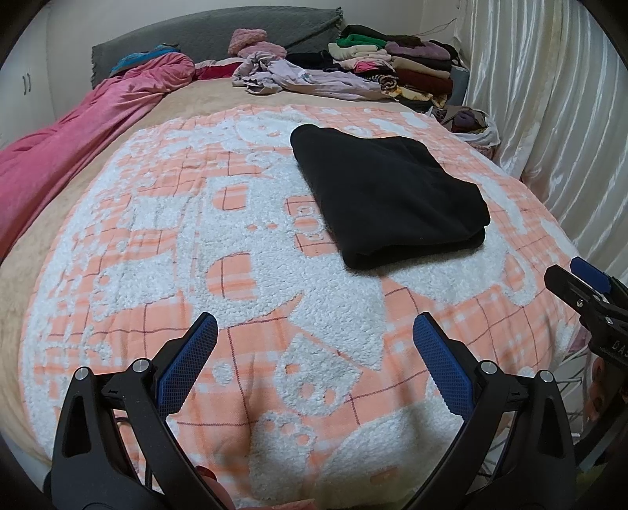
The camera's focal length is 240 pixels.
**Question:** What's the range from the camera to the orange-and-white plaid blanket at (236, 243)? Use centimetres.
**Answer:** The camera is 23.5 cm from the orange-and-white plaid blanket at (236, 243).

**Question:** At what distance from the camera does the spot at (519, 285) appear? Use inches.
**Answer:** It's 8.7 in away.

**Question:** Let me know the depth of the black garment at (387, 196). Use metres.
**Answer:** The depth is 0.226 m.

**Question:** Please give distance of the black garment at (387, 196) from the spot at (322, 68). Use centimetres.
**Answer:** I get 175.6 cm.

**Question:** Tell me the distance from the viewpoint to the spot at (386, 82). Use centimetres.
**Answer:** About 130.2 cm.

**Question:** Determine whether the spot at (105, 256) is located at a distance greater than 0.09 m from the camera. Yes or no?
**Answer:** Yes.

